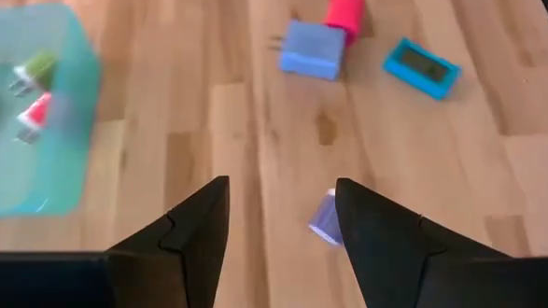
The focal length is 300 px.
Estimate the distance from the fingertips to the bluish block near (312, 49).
0.209 m.
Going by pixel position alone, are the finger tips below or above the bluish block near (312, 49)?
Below.
